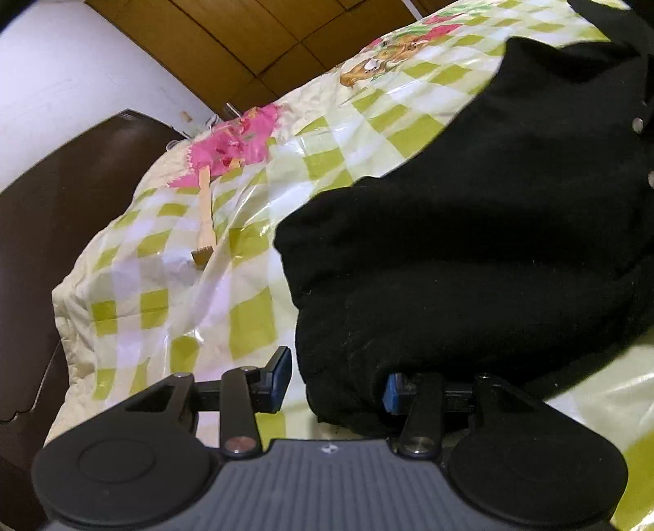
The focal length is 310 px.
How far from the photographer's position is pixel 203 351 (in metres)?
0.281

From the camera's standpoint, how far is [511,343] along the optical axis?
10.3cm

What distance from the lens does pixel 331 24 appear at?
152.8cm

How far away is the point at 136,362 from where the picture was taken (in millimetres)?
354

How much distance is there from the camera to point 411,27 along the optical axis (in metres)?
0.677

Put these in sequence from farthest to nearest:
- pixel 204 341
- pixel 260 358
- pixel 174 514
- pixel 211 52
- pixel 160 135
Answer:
pixel 211 52 > pixel 160 135 > pixel 204 341 > pixel 260 358 > pixel 174 514

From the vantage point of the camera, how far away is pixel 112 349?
1.253 ft

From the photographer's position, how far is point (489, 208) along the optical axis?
128 mm

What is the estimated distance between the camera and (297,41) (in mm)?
1603

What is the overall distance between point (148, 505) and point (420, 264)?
154mm

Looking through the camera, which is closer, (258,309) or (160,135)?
(258,309)

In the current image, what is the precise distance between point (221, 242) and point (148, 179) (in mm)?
513

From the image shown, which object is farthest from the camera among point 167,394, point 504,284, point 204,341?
point 204,341

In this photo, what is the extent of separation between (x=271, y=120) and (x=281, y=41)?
1340 mm

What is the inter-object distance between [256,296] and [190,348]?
3.90 inches

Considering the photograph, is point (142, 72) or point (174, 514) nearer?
point (174, 514)

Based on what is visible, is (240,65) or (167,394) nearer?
(167,394)

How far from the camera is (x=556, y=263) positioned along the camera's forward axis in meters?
0.113

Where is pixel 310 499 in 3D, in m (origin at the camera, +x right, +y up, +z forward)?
(-0.003, -0.040, 0.045)

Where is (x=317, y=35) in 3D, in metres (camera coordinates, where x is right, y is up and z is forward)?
(-0.068, 1.707, 1.585)

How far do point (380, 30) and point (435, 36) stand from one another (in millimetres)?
1656

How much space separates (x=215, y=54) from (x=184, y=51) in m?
0.251

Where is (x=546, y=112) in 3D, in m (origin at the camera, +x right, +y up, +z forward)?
(0.156, 0.121, 0.148)
